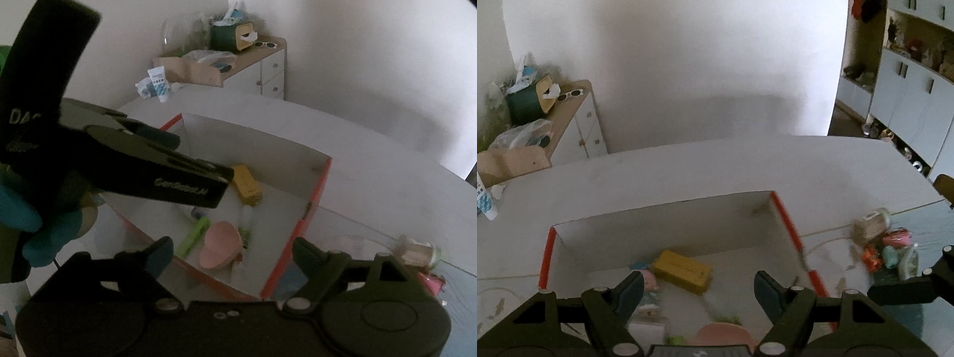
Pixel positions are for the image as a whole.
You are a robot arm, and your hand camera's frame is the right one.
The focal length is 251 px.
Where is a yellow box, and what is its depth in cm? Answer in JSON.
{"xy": [682, 271], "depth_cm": 30.5}
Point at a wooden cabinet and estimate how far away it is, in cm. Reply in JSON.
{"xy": [575, 127], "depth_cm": 74.2}
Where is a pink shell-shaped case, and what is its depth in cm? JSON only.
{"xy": [722, 334], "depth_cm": 25.6}
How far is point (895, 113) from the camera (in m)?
1.685
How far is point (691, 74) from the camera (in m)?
1.002
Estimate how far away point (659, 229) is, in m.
0.305
